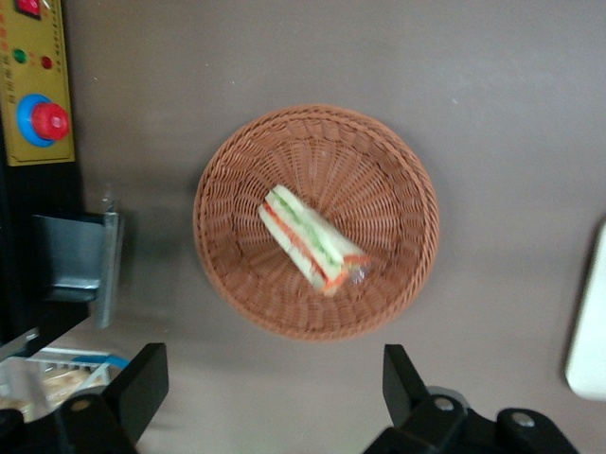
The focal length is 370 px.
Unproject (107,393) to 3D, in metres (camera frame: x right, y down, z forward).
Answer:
(-0.062, 0.051, 0.114)

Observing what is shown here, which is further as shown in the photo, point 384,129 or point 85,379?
point 85,379

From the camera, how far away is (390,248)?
1.560 feet

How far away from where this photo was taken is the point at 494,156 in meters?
0.442

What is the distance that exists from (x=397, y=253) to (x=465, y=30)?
0.269 metres

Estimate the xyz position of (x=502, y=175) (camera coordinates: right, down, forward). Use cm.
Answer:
(24.1, -6.9, 44.7)

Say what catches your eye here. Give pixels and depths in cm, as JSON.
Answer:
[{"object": "sandwich", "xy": [310, 241], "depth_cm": 40.0}]

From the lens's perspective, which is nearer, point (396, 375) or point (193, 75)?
point (396, 375)

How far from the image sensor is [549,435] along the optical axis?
0.091 m

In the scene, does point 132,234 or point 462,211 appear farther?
point 132,234

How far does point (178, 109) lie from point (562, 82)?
457mm

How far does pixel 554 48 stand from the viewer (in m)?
0.403

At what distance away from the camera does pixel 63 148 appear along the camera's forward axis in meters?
0.462

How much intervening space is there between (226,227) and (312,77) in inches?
8.60

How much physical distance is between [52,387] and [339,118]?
60.8 centimetres

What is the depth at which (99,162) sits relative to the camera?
0.503 m

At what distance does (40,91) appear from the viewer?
1.363ft

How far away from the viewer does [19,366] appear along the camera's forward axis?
1.996 feet
